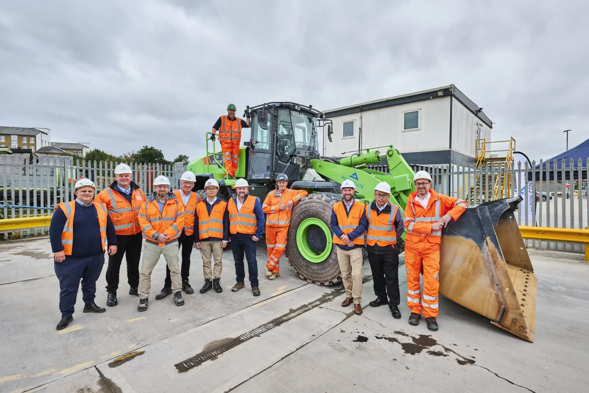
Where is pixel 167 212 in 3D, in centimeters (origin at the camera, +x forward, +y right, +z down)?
(397, -162, 20)

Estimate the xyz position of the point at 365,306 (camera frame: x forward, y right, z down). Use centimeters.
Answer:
(395, 90, 139)

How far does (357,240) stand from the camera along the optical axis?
3.83 meters

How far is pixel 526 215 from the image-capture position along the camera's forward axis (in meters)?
7.27

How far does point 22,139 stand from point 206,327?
322 ft

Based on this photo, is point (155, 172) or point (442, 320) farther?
point (155, 172)

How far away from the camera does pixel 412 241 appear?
3557 mm

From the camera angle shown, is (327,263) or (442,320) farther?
(327,263)

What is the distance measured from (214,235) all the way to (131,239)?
1.06 metres

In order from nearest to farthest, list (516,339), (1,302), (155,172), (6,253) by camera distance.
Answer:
(516,339)
(1,302)
(6,253)
(155,172)

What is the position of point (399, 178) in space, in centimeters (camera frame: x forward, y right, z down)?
(500, 168, -29)

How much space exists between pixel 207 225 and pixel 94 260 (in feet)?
4.51

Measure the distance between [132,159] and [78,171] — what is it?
30.1 m

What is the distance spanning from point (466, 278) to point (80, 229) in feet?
14.1

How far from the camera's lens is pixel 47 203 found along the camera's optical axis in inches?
350

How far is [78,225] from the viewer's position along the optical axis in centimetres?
344

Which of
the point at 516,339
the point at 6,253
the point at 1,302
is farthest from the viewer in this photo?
the point at 6,253

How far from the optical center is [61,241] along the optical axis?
3340 millimetres

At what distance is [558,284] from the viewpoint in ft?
15.7

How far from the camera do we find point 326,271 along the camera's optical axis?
15.2 feet

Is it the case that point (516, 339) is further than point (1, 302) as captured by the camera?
No

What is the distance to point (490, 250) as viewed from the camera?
131 inches

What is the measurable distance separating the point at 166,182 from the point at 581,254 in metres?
8.21
